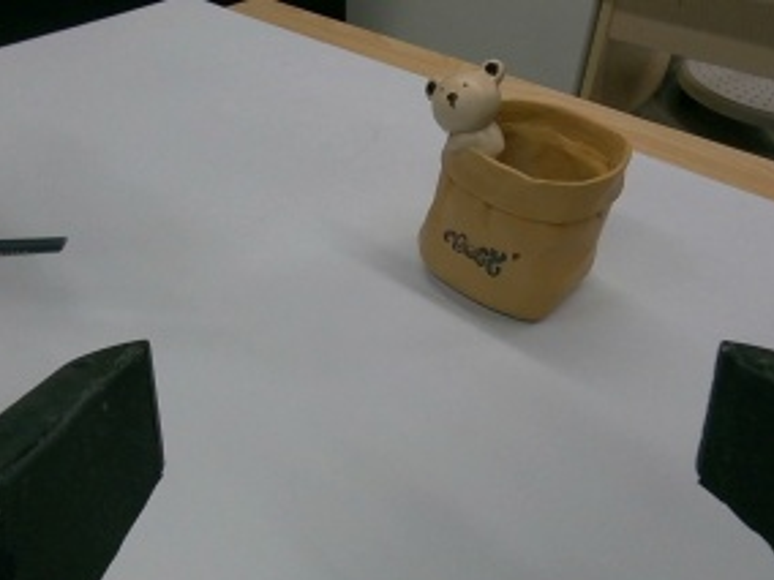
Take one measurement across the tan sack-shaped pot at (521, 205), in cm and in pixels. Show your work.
True size ~ 9.5 cm
Opposite edges: (461, 291), (538, 102)
Apparent size = sqrt((538 - 461)**2 + (291 - 102)**2) = 204 px
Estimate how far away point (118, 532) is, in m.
0.077
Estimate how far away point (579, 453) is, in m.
0.228
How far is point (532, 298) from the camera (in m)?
0.267
